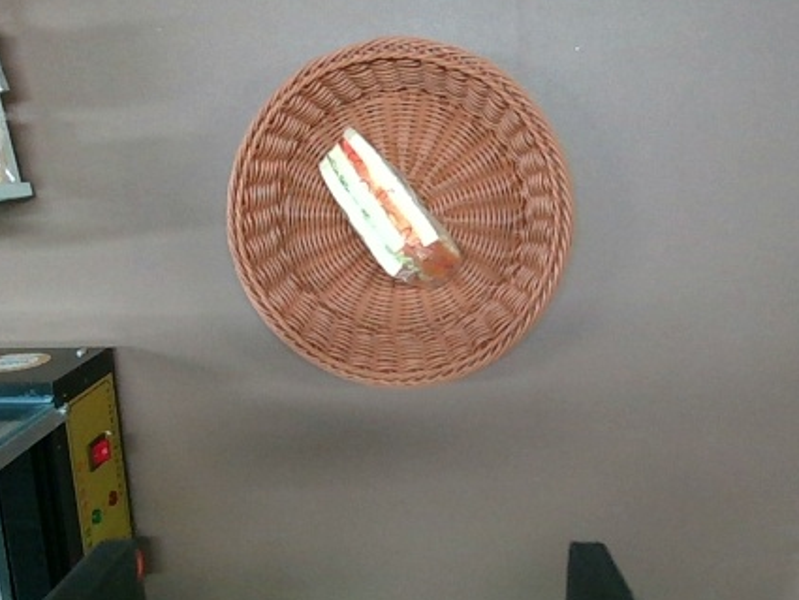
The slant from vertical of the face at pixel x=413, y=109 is 82°.
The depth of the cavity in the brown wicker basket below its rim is 4.4 cm.
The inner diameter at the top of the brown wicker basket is 27.4 cm.
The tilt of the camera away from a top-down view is 12°.
